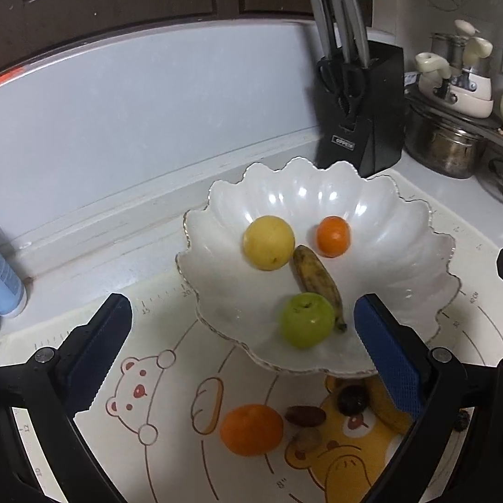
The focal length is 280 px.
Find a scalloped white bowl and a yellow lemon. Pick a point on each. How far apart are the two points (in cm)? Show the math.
Scalloped white bowl: pixel (408, 226), depth ≈ 30.3 cm
Yellow lemon: pixel (268, 242), depth ≈ 28.1 cm
Gap in the image plane ≈ 17.5 cm
Depth gap = 30.3 − 28.1 = 2.2 cm
Straight-line distance = √(gap in the image plane² + depth gap²) = √(17.5² + 2.2²) = 17.6 cm
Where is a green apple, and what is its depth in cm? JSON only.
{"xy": [307, 320], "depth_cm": 21.7}
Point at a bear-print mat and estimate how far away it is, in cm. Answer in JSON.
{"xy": [163, 369], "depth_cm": 23.1}
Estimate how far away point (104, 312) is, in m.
0.091
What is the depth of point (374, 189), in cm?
34.1
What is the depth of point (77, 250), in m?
0.337
